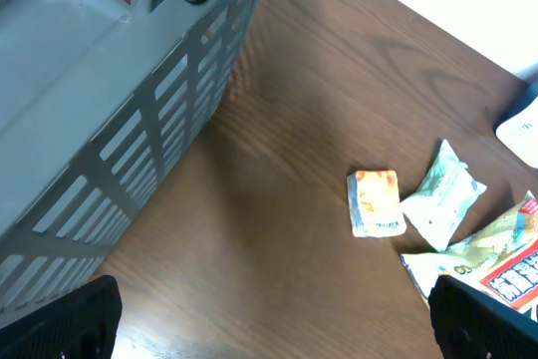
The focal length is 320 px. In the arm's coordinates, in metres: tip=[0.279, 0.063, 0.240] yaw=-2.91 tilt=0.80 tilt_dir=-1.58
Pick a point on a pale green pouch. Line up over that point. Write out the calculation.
Pale green pouch: pixel (436, 205)
Where the gripper would land: (211, 288)
Offset right in the image: about 0.248 m
Offset up in the image: about 0.092 m
Image right, in the arm's axes = (cos(yaw), sin(yaw)) = (cos(-2.91), sin(-2.91)) = (-0.973, -0.230)
Image up, in the arm's axes = (-sin(yaw), cos(yaw)) = (0.230, -0.973)
Move = offset right * image right + offset up * image up = 0.248 * (-0.973, -0.230) + 0.092 * (0.230, -0.973) = (-0.220, -0.147) m
New position = tip + move = (0.279, 0.063) + (-0.220, -0.147) = (0.059, -0.084) m
Length of the move = sqrt((-0.220)^2 + (-0.147)^2) = 0.265 m
Already lined up (within 0.02 m)? 0.265 >= 0.02, so no
